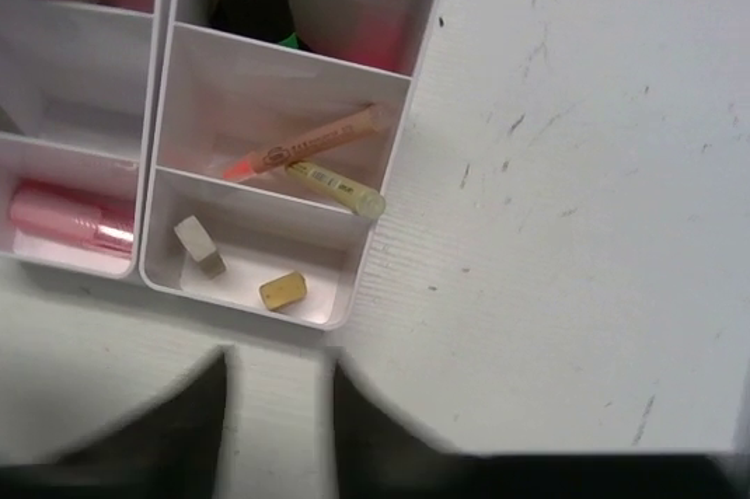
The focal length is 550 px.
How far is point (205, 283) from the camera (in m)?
0.31
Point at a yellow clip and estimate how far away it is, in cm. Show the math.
Position in the image: (283, 292)
Edge pixels: (262, 300), (306, 282)
Span in the image = sqrt((306 - 262)**2 + (300 - 282)**2) = 48 px
Real span ~ 2.4 cm
Depth = focal length * real span / span in the image = 550 * 2.4 / 48 = 27.5 cm
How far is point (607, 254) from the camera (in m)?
0.32
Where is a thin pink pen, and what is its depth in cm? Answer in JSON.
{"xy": [309, 140], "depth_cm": 25.1}
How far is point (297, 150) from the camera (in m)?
0.26
